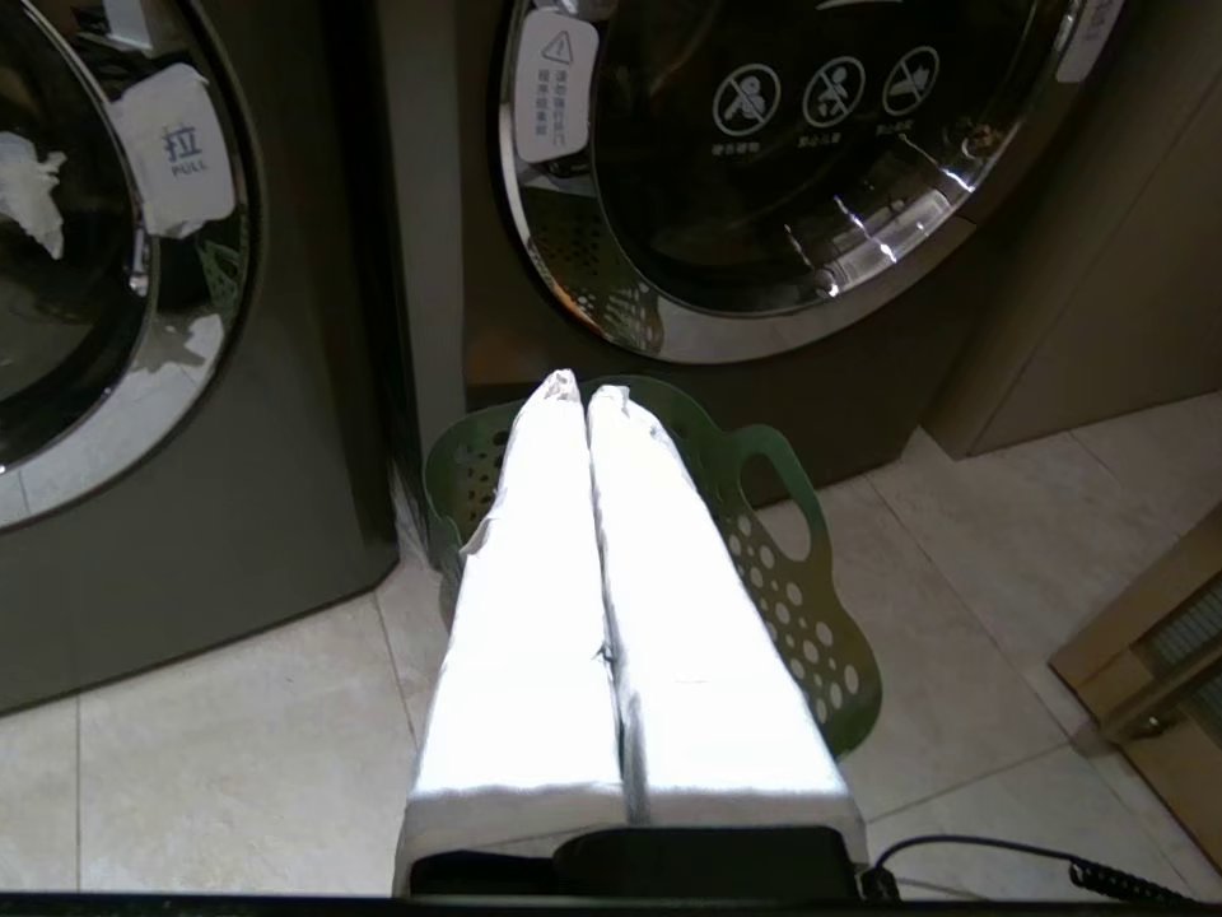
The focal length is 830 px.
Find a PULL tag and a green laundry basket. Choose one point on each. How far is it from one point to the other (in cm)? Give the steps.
PULL tag: at (567, 52), depth ~ 51.8 cm
Green laundry basket: at (821, 645), depth ~ 61.9 cm
Gap in the image plane ~ 44.2 cm
Depth gap = 61.9 - 51.8 = 10.1 cm
Straight-line distance = sqrt(gap in the image plane**2 + depth gap**2) = sqrt(44.2**2 + 10.1**2) = 45.3 cm
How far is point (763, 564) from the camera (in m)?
0.673
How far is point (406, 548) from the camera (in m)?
0.967
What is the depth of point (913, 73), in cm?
62.0
